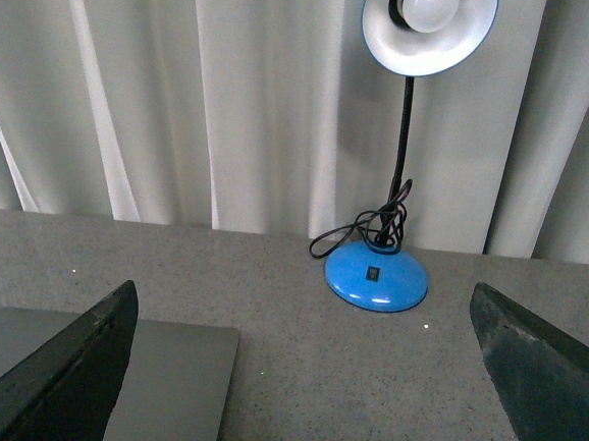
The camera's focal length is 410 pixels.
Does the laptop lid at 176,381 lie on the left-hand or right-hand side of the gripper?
left
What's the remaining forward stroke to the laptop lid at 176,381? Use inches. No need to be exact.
8
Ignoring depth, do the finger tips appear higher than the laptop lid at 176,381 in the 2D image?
yes
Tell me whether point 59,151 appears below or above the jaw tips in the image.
above
